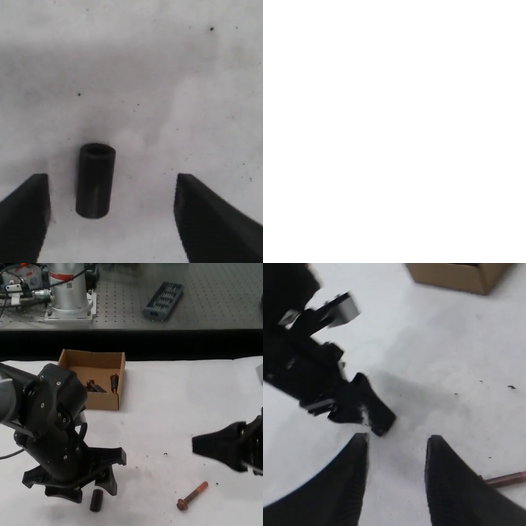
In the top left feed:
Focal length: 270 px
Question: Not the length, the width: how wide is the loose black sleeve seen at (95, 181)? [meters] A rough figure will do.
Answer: Approximately 0.02 meters.

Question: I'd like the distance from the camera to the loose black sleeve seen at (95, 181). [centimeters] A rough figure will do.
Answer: I'd say 13 centimeters.

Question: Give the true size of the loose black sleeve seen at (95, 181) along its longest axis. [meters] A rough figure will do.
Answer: Somewhere around 0.04 meters.

